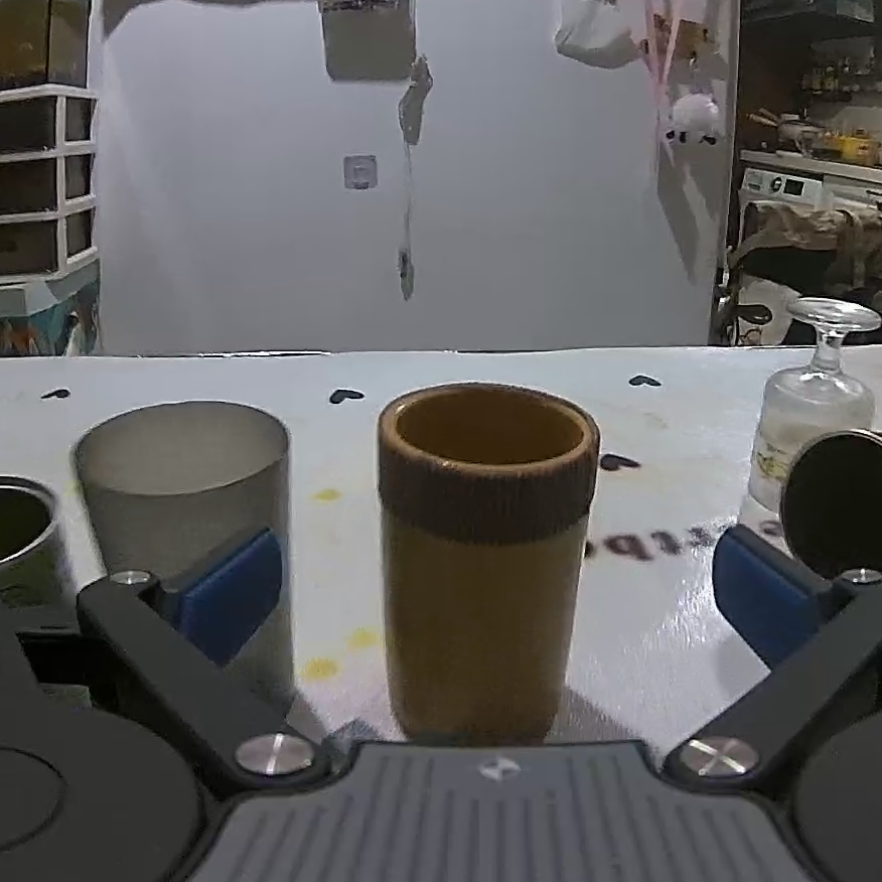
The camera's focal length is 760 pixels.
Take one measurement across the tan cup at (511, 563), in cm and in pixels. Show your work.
Real size ≈ 6.4 cm
Opposite edges: (384, 563), (581, 563)
Size in pixels = 581 − 384 = 197 px
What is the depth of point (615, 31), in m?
1.214
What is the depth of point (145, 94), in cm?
112.2
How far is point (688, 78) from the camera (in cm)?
124.9
